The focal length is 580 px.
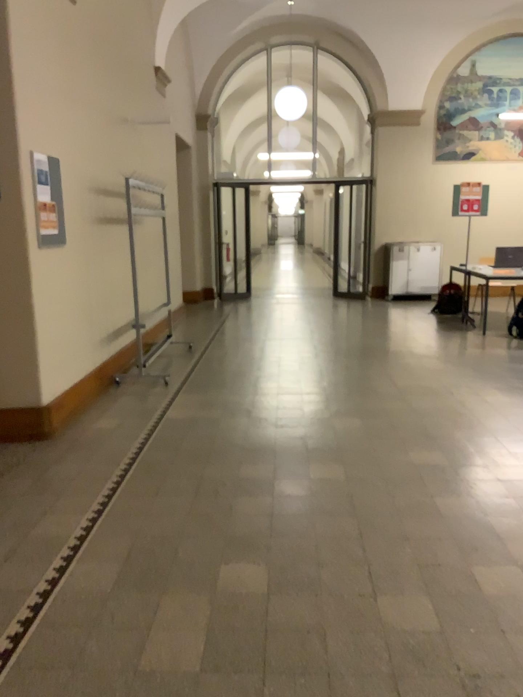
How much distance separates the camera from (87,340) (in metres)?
4.57

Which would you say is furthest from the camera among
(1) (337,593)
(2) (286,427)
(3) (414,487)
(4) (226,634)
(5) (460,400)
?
(5) (460,400)

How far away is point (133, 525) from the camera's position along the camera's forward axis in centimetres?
268

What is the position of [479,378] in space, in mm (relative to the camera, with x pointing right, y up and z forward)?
(1864, -320, 4969)

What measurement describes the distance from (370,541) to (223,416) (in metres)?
1.84

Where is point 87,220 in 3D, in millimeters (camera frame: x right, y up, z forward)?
(-1347, 936, 4539)

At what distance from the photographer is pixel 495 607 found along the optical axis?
2082mm

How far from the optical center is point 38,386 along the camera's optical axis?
3.76 meters

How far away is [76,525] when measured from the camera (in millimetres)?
2686

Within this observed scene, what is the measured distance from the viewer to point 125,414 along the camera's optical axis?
427cm

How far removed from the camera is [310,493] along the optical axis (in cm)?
299

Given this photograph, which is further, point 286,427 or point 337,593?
point 286,427

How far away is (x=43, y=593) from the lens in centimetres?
219

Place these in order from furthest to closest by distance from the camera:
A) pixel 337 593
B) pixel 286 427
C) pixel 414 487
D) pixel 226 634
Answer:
1. pixel 286 427
2. pixel 414 487
3. pixel 337 593
4. pixel 226 634

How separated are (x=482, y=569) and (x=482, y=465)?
1052 millimetres

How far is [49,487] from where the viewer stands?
3100 mm

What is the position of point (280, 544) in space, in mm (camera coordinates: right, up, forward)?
(87, -878, 2514)

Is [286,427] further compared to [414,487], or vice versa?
[286,427]

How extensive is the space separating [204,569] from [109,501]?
2.61 feet

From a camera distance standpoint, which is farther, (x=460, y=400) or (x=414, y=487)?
(x=460, y=400)

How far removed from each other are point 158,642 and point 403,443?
213 centimetres

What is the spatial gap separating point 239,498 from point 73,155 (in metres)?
2.82

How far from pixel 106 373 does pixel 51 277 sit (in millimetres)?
1213
